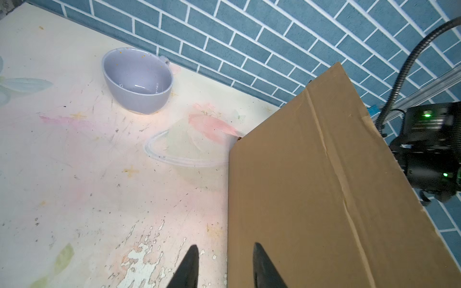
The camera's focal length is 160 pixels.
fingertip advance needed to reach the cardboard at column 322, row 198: 2.5 in
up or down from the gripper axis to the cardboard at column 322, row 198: down
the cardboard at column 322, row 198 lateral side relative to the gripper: right
